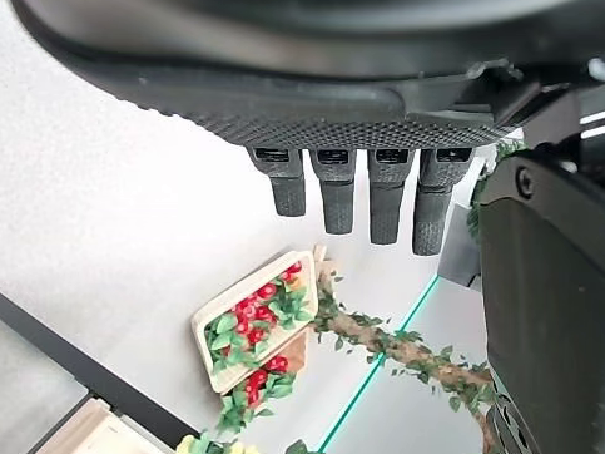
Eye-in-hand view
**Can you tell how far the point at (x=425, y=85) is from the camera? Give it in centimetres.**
6.0

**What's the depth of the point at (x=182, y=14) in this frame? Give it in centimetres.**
5.7

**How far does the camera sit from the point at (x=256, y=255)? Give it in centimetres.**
130.2

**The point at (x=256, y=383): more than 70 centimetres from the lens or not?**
Yes

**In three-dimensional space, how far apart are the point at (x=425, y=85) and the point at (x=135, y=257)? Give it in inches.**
37.9

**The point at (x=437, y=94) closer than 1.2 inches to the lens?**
No

